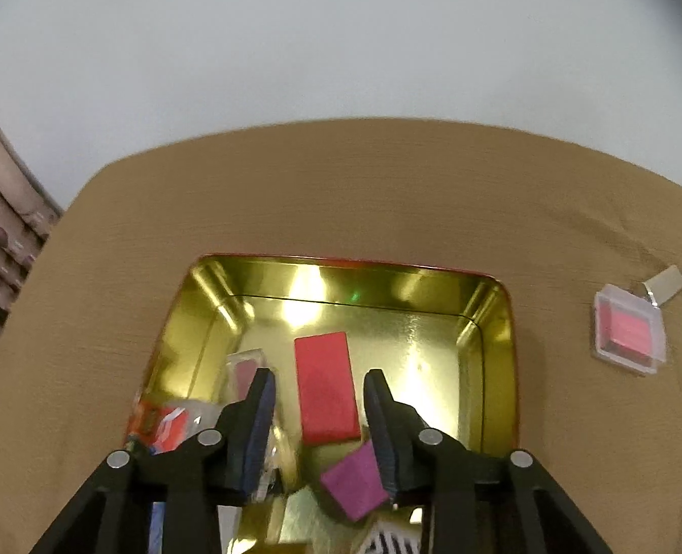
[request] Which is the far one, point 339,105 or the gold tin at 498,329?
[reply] Point 339,105
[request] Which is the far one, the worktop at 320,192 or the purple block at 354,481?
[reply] The worktop
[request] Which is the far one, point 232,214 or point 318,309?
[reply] Point 232,214
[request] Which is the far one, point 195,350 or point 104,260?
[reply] Point 104,260
